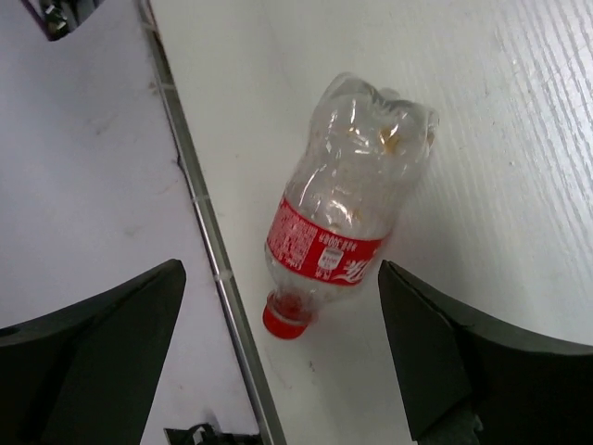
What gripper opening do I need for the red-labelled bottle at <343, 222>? about 6.1 cm
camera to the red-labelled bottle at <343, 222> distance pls about 17.6 cm
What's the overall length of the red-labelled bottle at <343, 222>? about 16.3 cm
